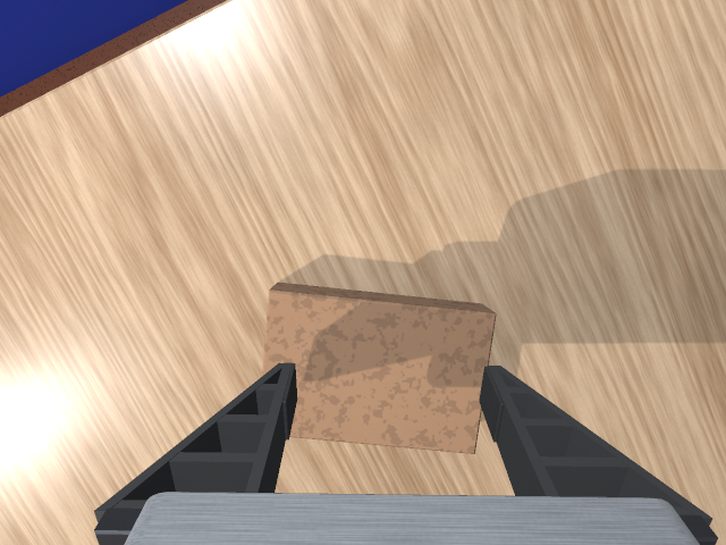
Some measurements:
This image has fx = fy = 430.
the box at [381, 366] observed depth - 16.2 cm.
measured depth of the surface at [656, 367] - 18.5 cm.
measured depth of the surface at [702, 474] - 19.2 cm.
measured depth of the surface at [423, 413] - 16.5 cm.
